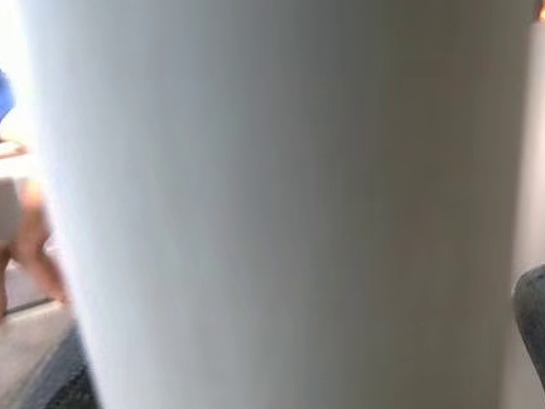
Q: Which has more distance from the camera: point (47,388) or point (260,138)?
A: point (47,388)
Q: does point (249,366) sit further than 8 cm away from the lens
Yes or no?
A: no
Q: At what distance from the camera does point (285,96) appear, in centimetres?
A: 4.2 cm
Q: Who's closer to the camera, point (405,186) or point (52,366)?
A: point (405,186)
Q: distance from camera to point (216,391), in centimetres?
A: 5.6 cm
